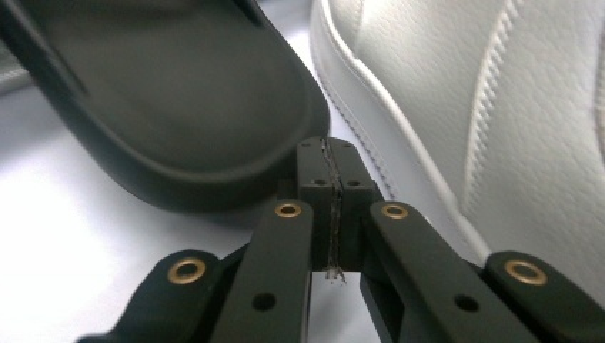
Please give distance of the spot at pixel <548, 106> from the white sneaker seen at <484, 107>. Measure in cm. 1.5 cm
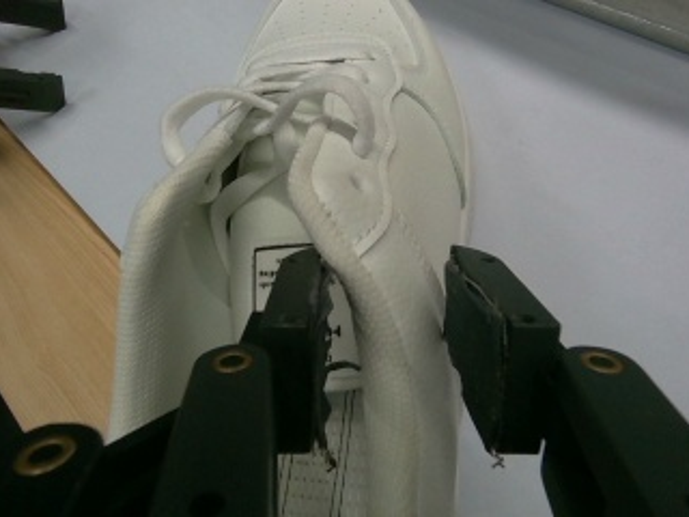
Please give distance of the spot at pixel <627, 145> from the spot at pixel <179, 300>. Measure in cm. 19.8 cm
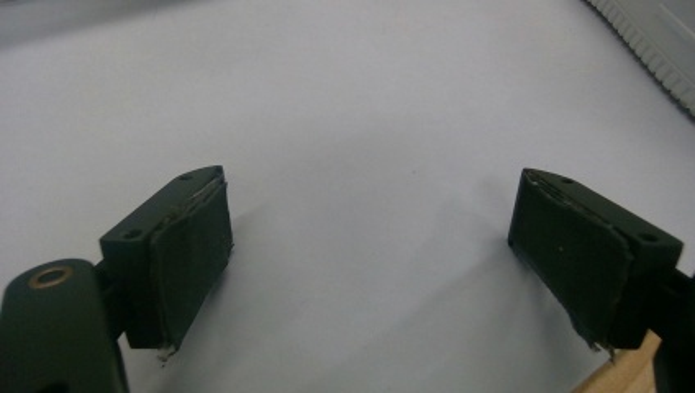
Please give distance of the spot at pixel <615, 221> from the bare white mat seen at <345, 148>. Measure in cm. 8.1 cm
